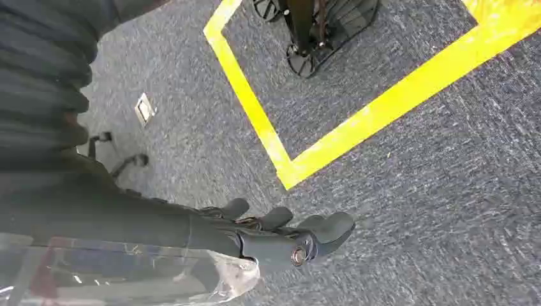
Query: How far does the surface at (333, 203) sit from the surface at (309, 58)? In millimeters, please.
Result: They're about 368 mm apart.
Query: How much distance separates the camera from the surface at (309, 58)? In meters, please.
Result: The camera is 0.69 m from the surface at (309, 58).
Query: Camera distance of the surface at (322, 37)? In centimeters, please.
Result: I'd estimate 65 cm.
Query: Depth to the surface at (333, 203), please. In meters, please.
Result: Roughly 0.69 m from the viewpoint.
